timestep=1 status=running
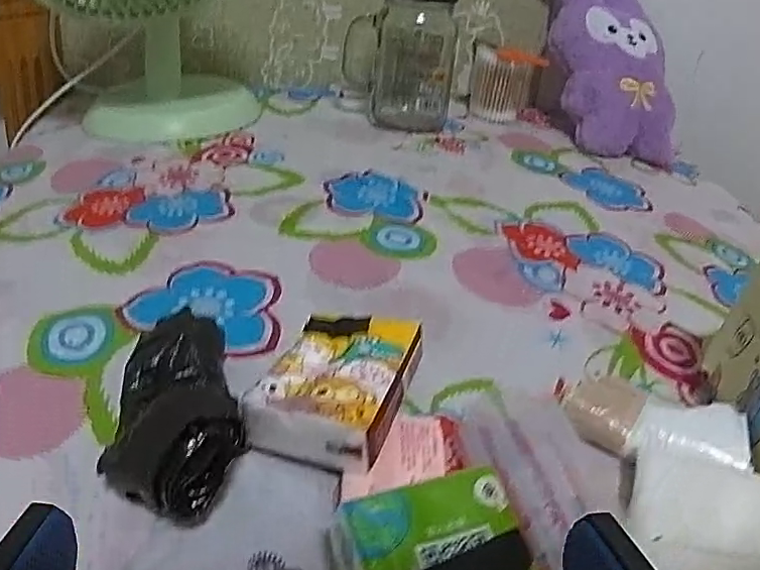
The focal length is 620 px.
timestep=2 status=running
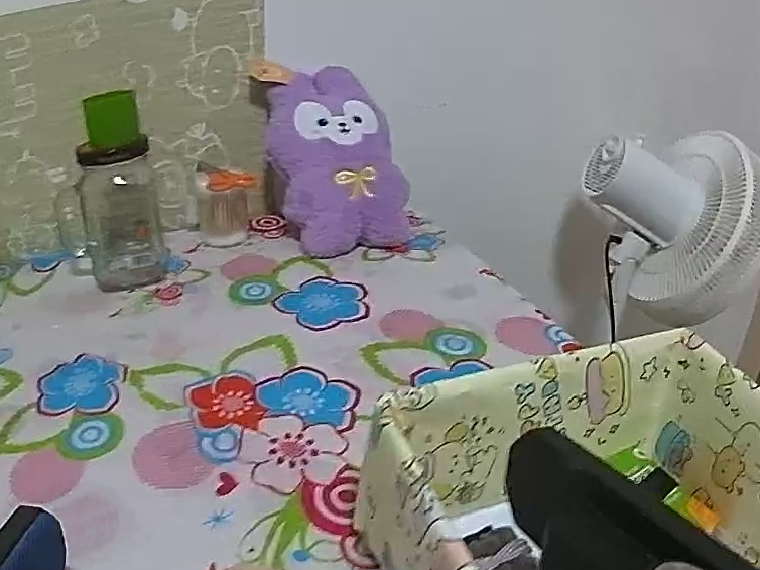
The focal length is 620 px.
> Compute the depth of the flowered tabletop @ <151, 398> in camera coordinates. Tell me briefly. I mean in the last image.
About 17.2 in.
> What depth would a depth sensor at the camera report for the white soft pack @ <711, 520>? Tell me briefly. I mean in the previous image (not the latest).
Roughly 7.5 in from the viewpoint.
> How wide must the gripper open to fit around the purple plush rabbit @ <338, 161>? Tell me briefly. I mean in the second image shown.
Something like 5.4 in.
